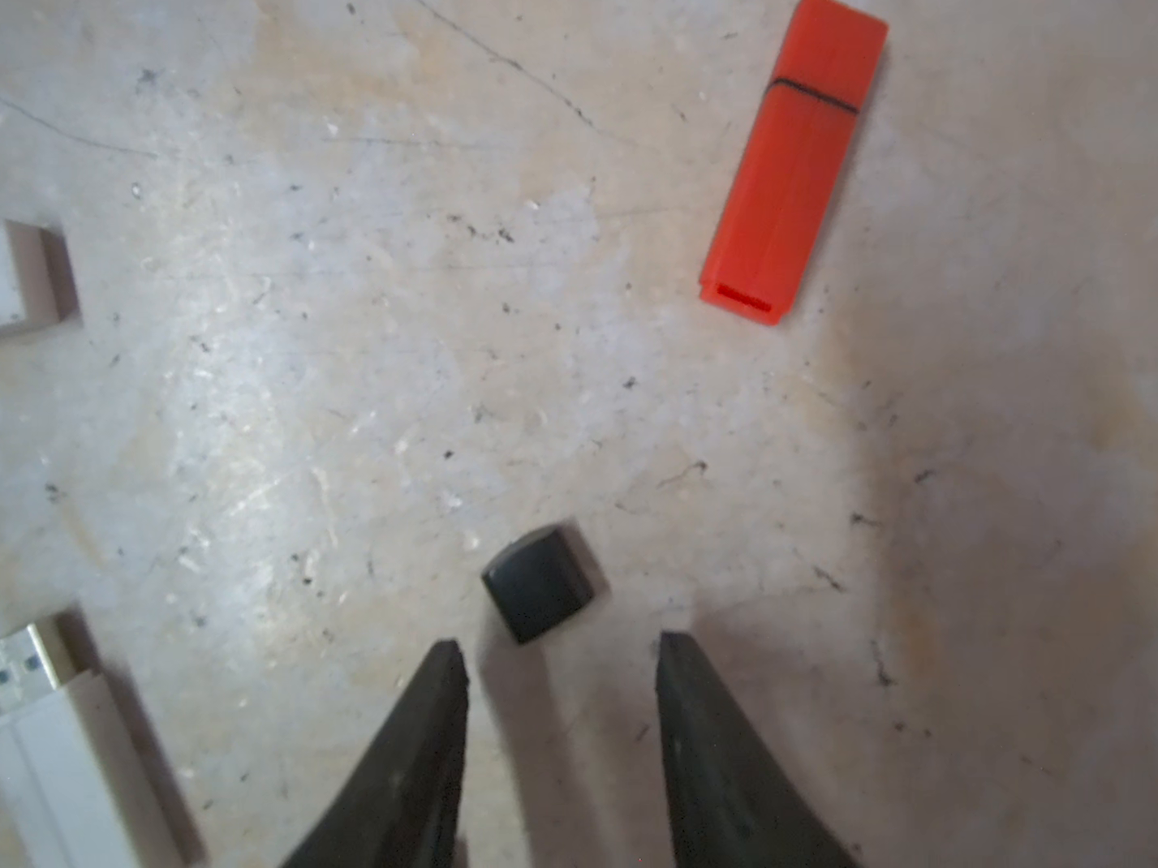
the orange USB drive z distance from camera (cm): 10.2
